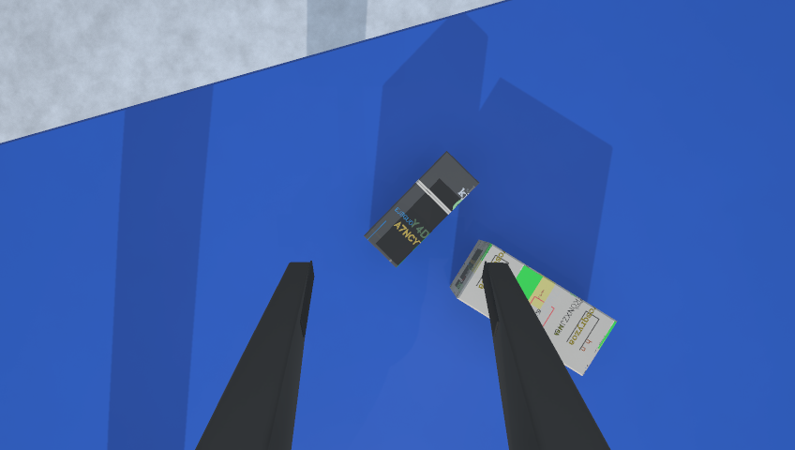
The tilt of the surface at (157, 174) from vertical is 90 degrees.
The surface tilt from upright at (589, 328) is 90 degrees.
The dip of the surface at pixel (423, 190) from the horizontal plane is 0 degrees.
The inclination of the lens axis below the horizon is 89 degrees.
